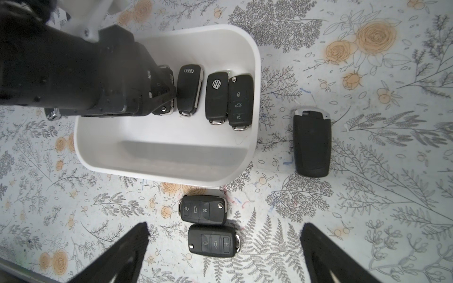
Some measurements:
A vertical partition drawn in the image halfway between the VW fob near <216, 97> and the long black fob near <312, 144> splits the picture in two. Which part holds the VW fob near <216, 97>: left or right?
left
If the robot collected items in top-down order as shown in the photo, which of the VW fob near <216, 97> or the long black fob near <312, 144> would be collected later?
the long black fob
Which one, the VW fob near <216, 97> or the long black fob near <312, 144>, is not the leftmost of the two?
the long black fob
